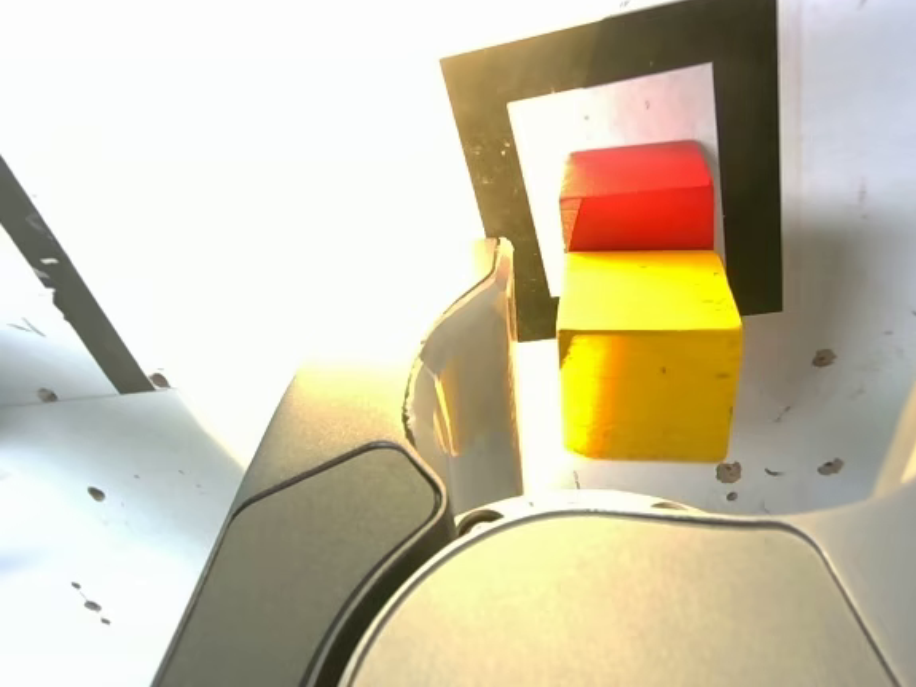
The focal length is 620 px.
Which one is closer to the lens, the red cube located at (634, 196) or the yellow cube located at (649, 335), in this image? The yellow cube.
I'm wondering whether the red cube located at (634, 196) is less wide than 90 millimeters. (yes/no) Yes.
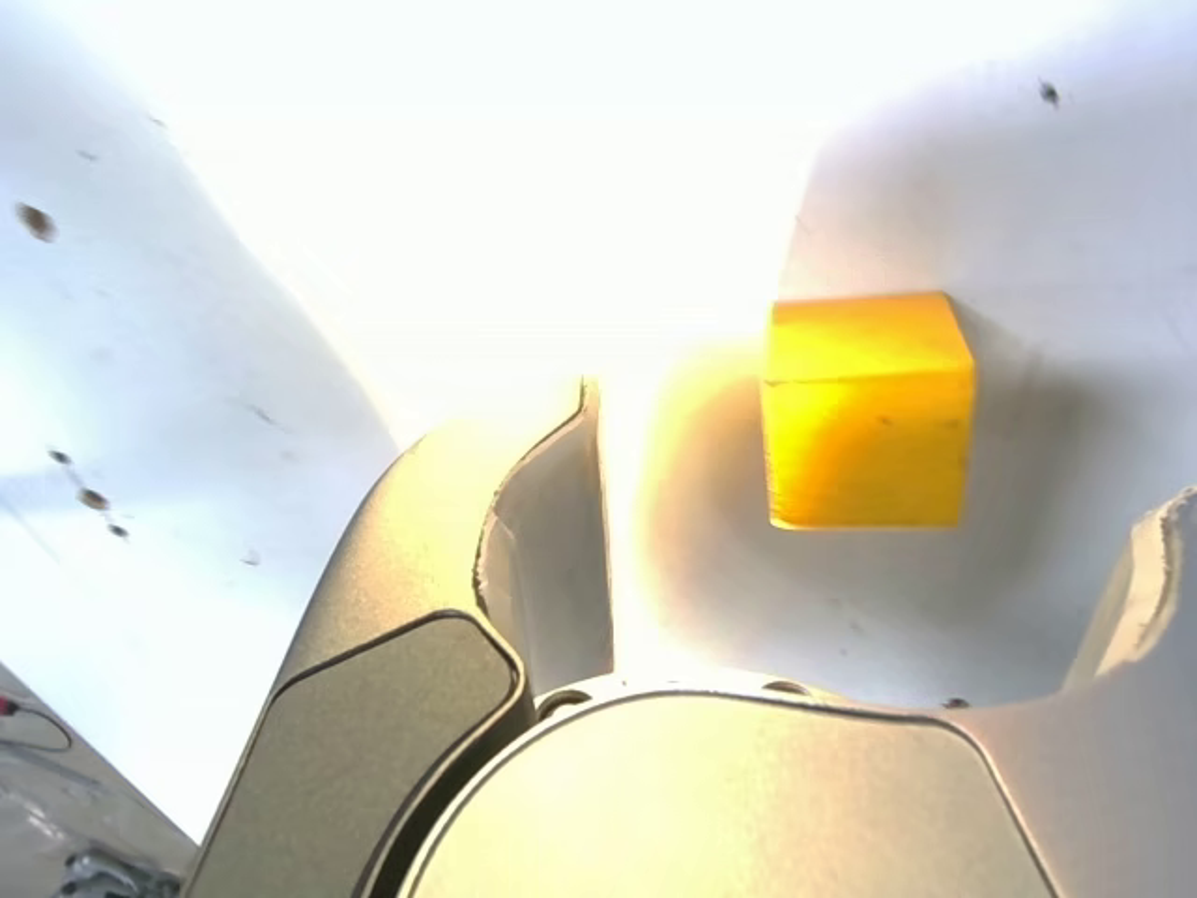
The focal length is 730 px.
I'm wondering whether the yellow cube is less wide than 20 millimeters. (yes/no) No.
